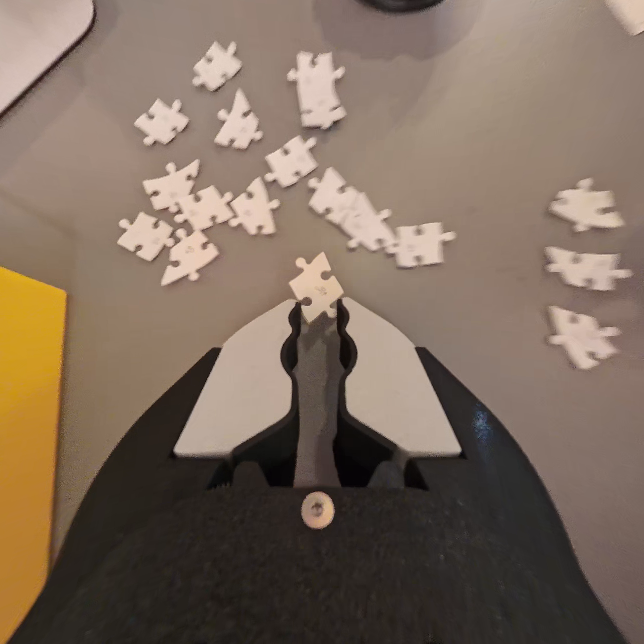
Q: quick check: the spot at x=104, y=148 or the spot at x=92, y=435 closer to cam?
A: the spot at x=92, y=435
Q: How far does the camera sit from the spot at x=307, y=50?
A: 20.1 centimeters
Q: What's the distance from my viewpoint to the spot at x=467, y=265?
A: 17.3 centimeters
